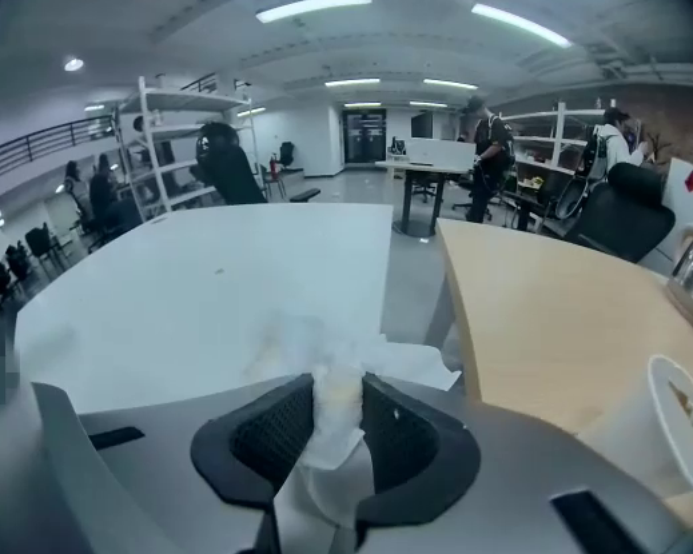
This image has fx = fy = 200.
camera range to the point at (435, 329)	17.2 inches
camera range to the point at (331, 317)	6.2 inches
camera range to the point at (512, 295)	7.1 inches
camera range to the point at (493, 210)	119.2 inches
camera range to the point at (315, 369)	4.6 inches
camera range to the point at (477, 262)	9.3 inches
